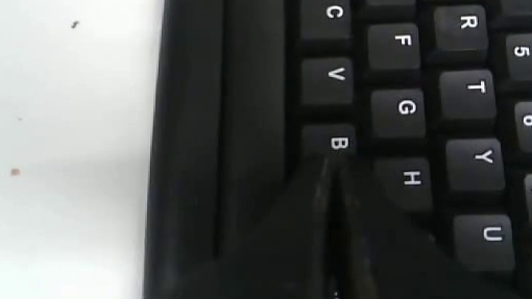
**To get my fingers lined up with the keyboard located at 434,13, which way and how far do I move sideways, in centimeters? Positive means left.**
-2.9

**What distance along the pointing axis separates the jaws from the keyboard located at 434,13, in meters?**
0.043

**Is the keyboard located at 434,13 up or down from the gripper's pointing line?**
up

